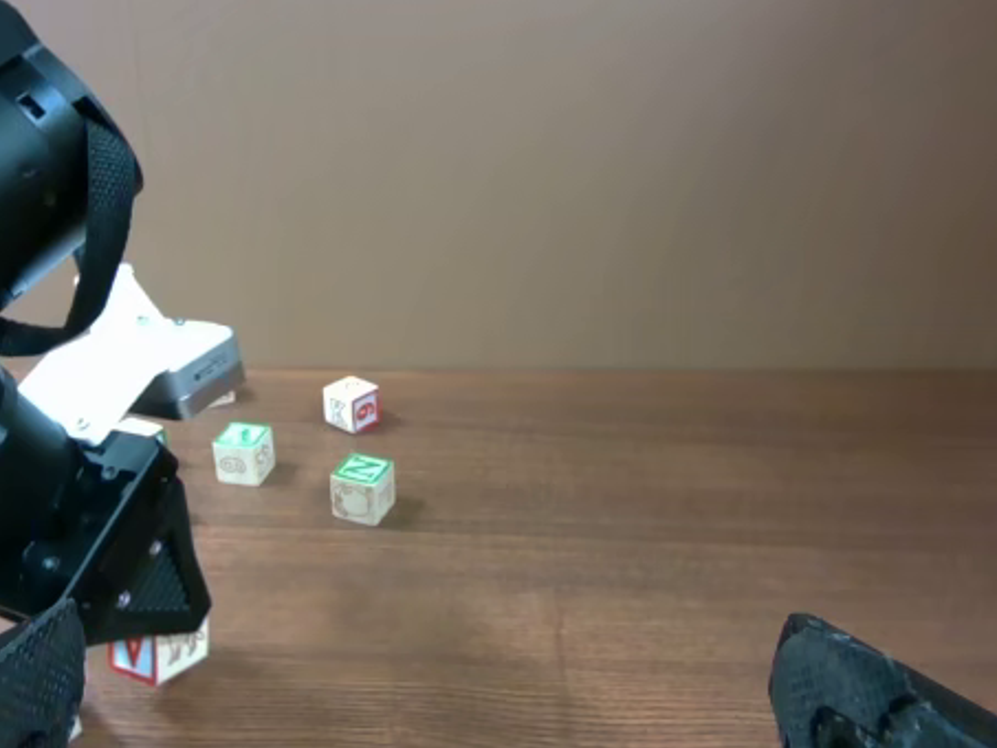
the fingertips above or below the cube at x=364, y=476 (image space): Below.
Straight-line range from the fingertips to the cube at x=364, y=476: 331 mm.
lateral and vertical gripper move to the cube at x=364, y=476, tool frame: 40 mm left, 153 mm down.
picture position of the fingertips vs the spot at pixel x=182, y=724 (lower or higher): Higher.
